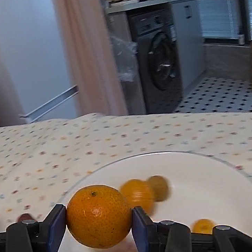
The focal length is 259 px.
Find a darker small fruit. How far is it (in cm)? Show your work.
Pixel: (158, 187)
Edge pixels: (154, 175), (165, 199)
Span in pixels = √((165 − 154)² + (199 − 175)²) = 26 px
Actual span ≈ 2.8 cm
Distance = focal length × actual span ÷ span in pixels = 259 × 2.8 ÷ 26 = 27.9 cm
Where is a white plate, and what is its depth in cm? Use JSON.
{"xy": [224, 183], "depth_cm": 24.2}
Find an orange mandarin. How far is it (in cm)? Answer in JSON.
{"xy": [99, 220], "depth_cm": 12.2}
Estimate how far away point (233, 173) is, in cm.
23.9
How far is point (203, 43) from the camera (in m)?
2.371
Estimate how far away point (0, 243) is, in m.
0.086
